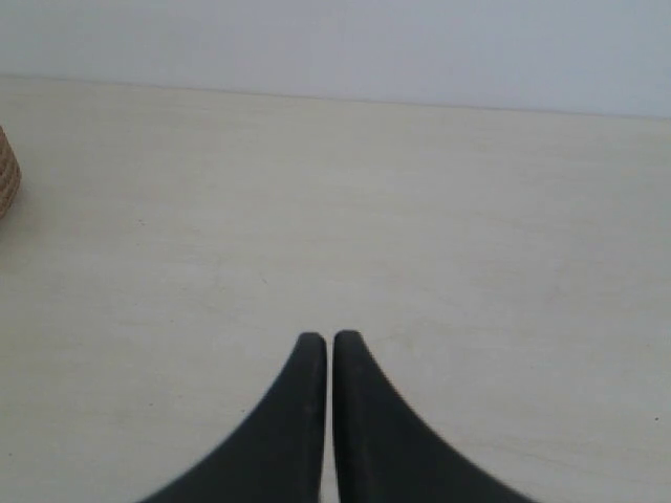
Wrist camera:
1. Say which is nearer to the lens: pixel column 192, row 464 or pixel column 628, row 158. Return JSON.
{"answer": "pixel column 192, row 464"}
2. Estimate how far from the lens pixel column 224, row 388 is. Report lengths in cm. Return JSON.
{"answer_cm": 31.6}
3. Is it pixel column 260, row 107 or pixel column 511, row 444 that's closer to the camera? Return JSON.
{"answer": "pixel column 511, row 444"}
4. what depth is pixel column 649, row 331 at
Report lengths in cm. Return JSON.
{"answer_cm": 35.7}
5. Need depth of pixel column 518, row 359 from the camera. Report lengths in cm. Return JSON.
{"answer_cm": 33.6}
